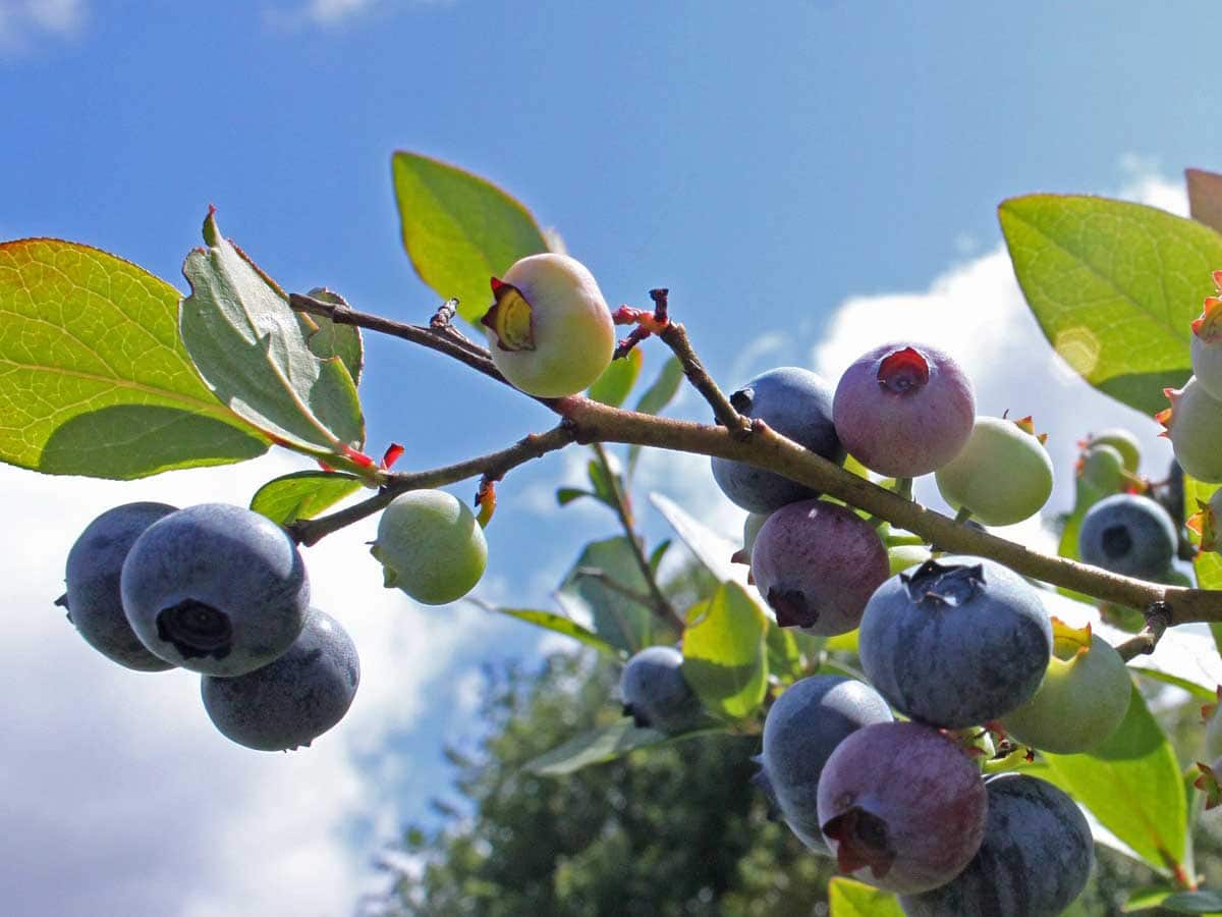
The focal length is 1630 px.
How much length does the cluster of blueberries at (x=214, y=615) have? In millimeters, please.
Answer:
Taking its longest dimension, the cluster of blueberries at (x=214, y=615) measures about 26 mm.
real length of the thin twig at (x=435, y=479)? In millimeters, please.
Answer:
In real life, the thin twig at (x=435, y=479) is about 25 mm long.
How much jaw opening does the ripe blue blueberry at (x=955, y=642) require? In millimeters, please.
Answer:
Width-wise, the ripe blue blueberry at (x=955, y=642) comes in at 14 mm.
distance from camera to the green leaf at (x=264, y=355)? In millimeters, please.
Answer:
The camera sees the green leaf at (x=264, y=355) at a depth of 138 mm.
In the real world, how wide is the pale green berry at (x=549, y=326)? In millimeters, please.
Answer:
A gripper closing on the pale green berry at (x=549, y=326) needs an opening of about 11 mm.
